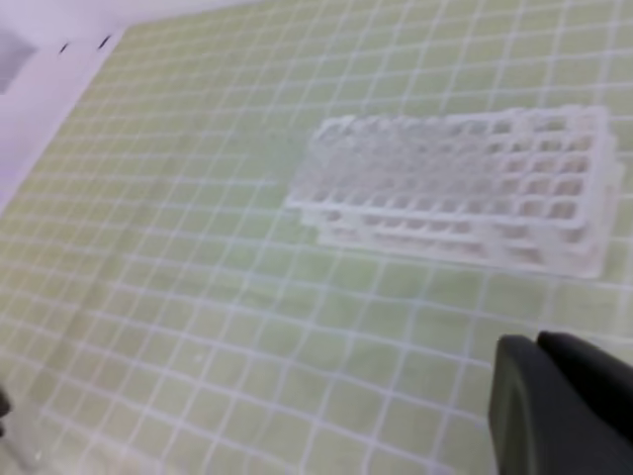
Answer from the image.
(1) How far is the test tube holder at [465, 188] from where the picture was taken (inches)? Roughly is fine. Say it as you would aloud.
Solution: seventeen inches
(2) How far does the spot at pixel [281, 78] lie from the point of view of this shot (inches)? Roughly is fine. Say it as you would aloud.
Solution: thirty inches
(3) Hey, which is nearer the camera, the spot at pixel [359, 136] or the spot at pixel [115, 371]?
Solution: the spot at pixel [359, 136]
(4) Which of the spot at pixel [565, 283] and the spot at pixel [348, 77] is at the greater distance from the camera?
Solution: the spot at pixel [348, 77]
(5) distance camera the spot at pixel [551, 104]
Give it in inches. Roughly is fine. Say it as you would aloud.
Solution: twenty-one inches
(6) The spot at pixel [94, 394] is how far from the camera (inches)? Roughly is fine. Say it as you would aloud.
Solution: twenty-four inches
